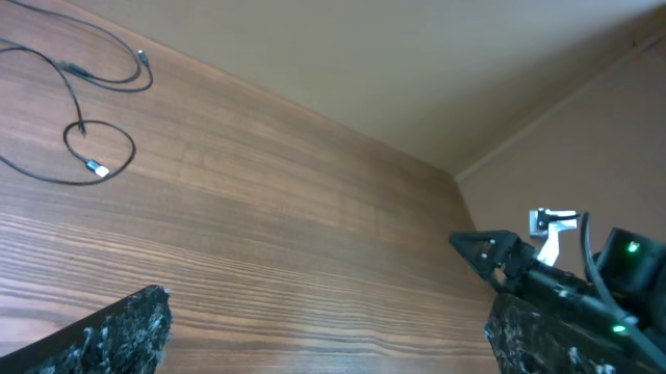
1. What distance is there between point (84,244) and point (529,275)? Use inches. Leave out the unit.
22.7
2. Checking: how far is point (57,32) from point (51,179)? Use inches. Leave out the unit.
13.4
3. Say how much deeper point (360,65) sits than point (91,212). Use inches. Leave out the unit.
15.4
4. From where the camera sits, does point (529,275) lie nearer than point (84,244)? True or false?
True
